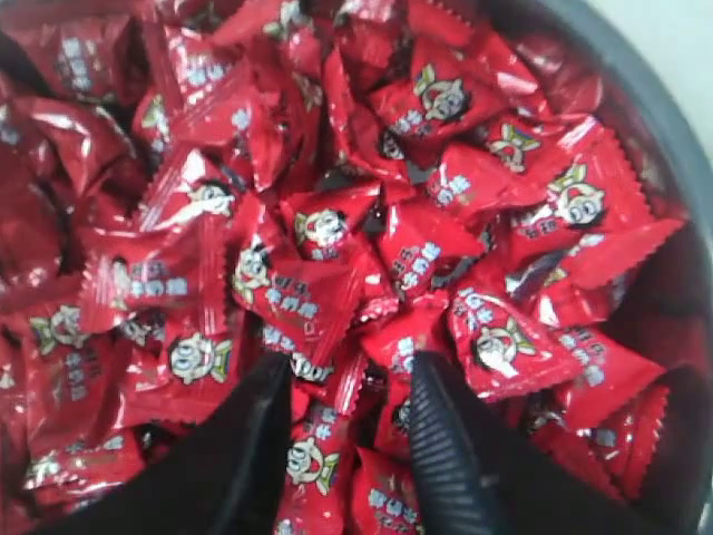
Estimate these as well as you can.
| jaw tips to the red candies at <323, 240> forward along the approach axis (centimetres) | 3.5 |
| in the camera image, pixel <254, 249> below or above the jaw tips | above |
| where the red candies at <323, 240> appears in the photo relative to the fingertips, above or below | above |
